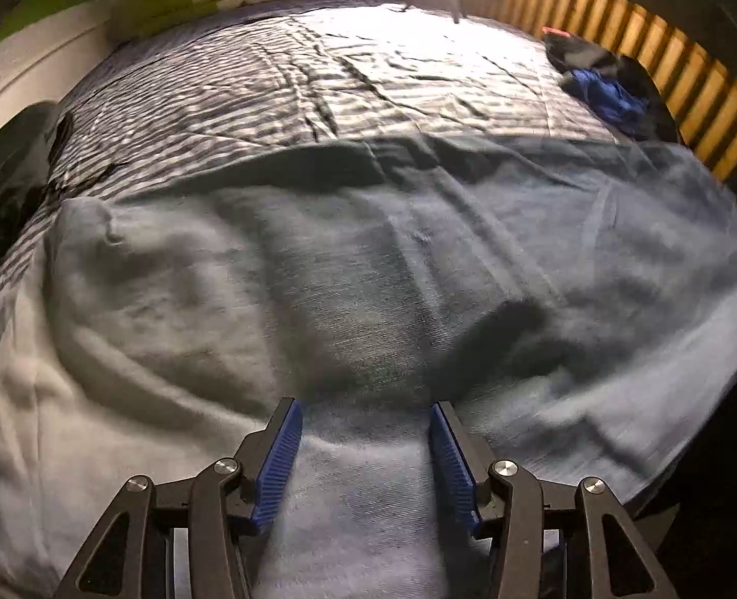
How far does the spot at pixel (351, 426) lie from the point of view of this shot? Its depth is about 122 mm.
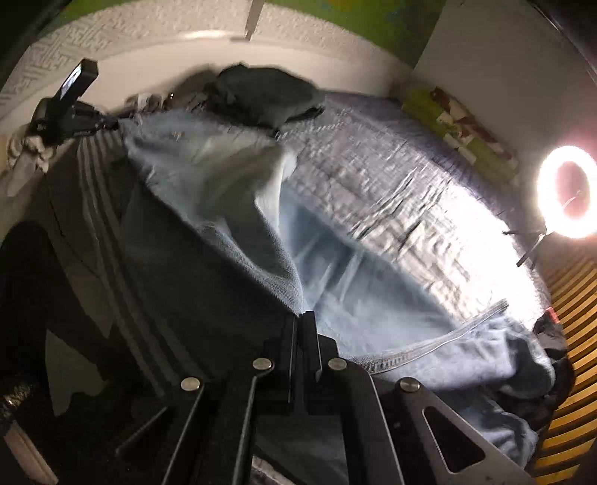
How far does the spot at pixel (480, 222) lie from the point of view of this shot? Its depth is about 523 mm.
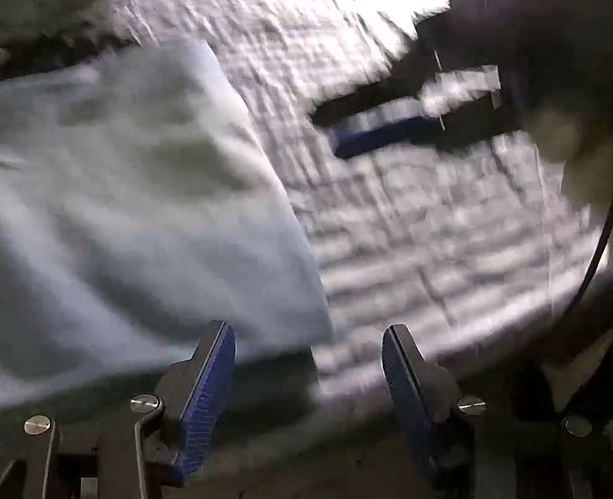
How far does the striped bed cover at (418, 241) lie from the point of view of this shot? Its depth is about 293 mm.
